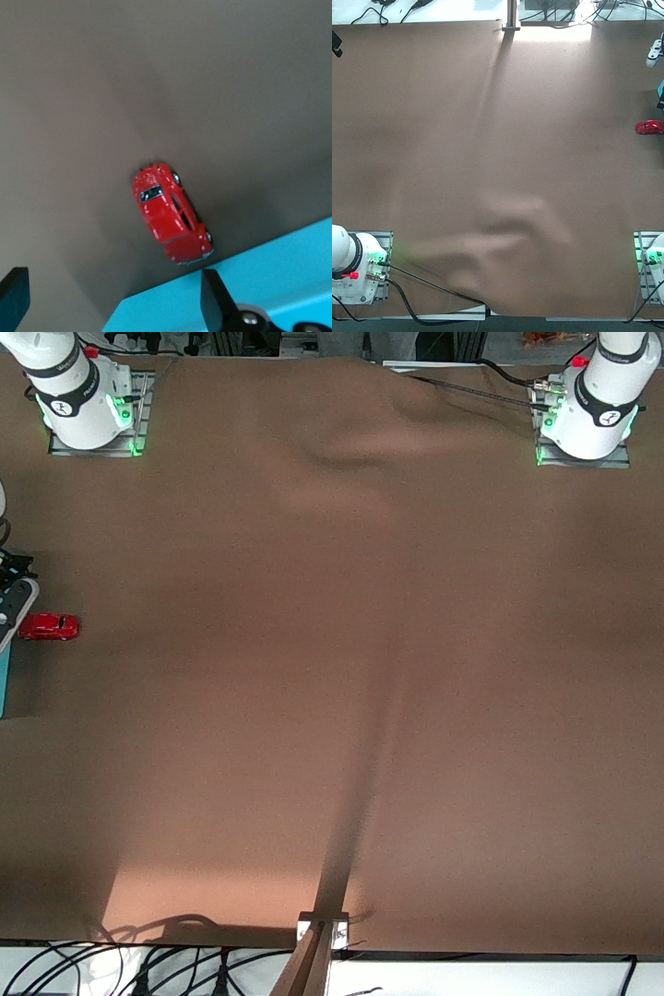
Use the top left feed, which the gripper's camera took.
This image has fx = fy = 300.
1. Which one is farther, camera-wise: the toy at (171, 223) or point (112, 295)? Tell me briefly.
Farther: point (112, 295)
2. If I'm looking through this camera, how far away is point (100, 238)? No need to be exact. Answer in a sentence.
It's 29 cm away.
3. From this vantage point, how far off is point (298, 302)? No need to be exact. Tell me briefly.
Looks like 19 cm.
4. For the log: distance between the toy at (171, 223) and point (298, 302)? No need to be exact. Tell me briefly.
11 cm
